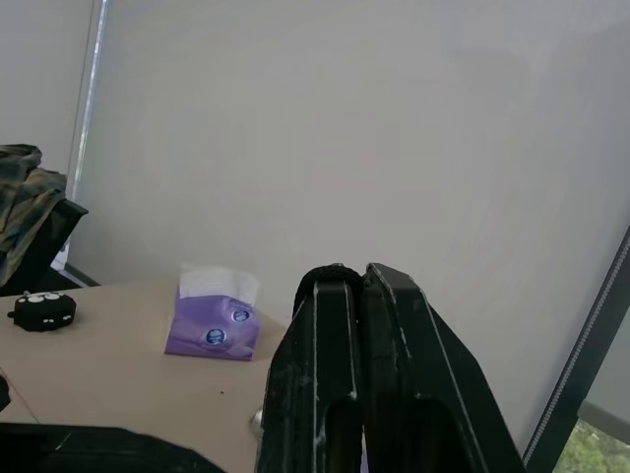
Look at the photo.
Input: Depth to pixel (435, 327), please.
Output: 2.7 in
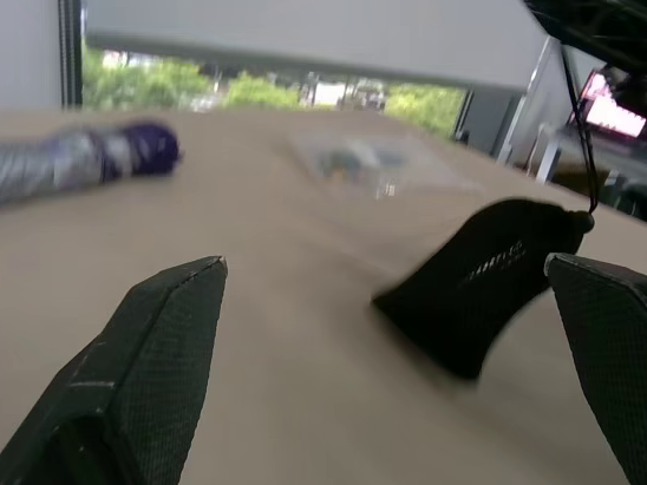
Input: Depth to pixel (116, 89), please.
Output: 30.5 in
